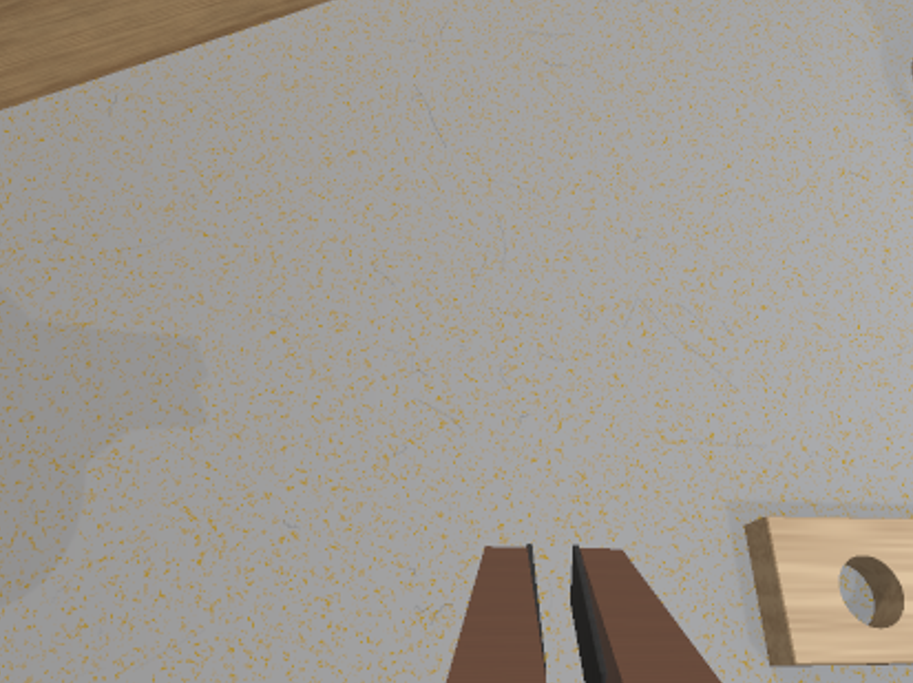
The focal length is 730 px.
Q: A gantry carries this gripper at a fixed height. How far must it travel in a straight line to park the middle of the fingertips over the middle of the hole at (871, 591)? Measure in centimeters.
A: 13.7
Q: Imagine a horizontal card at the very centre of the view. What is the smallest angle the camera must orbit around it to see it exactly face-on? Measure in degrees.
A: 27
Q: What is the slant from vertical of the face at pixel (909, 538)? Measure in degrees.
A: 90
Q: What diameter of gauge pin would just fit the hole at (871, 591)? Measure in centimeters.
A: 2.2
